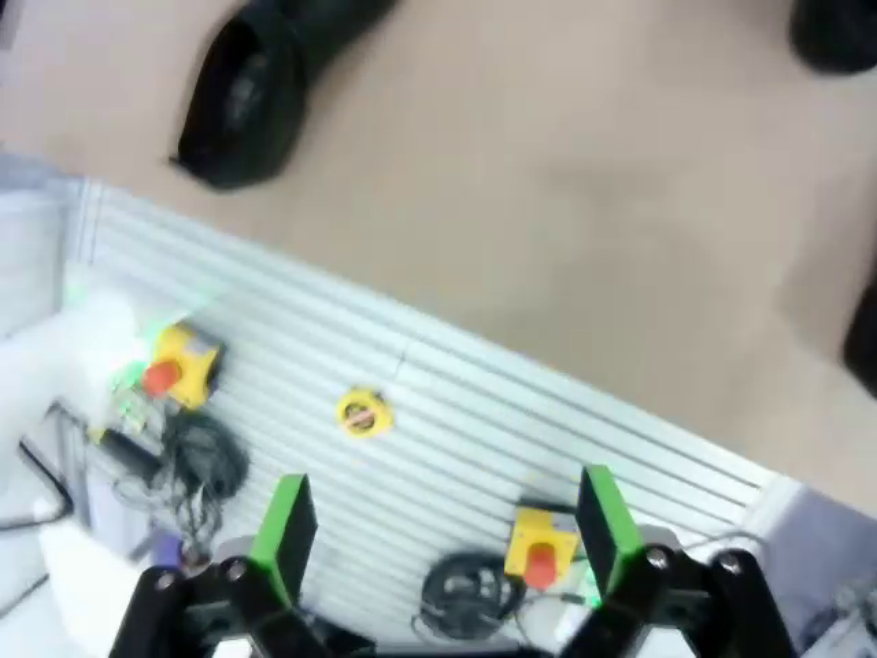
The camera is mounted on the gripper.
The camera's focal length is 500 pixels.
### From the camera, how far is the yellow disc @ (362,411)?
56.2 cm

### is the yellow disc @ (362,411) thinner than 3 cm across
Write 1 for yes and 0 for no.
0

